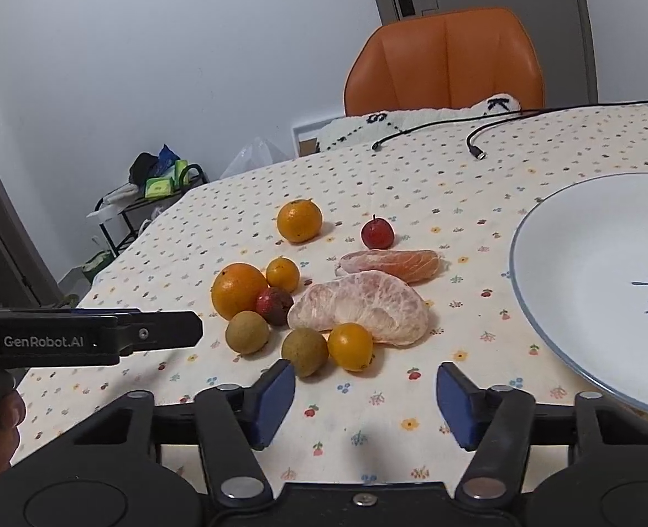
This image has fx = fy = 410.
By my estimate, the surface at (442,262) is 11 inches from the camera.
The surface at (246,46) has a depth from the camera of 64 inches.
Depth-wise, the surface at (374,265) exceeds the surface at (423,440) by 4 inches.
As the crow flies, the surface at (618,31) to the surface at (294,415) is 65 inches.
Between the surface at (112,7) and the surface at (294,415), the greater distance from the camera belongs to the surface at (112,7).
The surface at (618,31) sits 41 inches from the camera.
